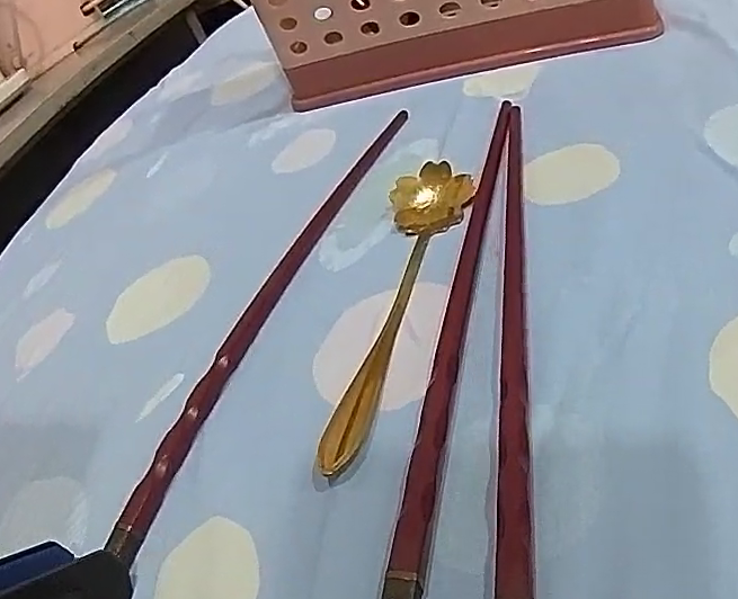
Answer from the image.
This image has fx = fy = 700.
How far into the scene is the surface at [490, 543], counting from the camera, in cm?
13.3 cm

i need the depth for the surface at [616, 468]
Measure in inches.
5.3 in

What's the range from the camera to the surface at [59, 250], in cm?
35.8 cm

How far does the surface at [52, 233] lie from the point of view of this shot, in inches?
15.2 in

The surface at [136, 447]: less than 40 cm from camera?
Yes

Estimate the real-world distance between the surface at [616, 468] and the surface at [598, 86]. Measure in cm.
18.2 cm

